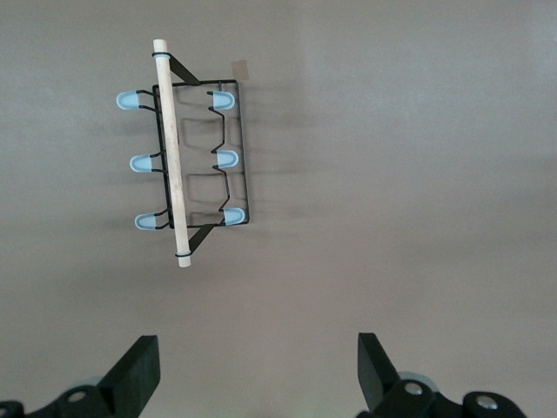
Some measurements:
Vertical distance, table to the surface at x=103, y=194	0.0 cm
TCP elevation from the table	39.9 cm
